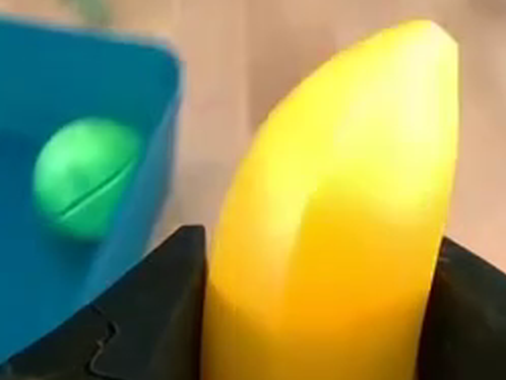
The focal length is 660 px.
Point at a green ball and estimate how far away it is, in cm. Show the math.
Location: (88, 157)
Endpoints: (57, 228), (105, 121)
Size in pixels = sqrt((105 - 57)^2 + (228 - 121)^2) = 117 px
Real size ≈ 4.6 cm
Distance = focal length * real size / size in pixels = 660 * 4.6 / 117 = 25.9 cm
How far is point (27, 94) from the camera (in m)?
0.30
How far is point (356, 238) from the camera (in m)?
0.08
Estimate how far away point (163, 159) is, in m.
0.27
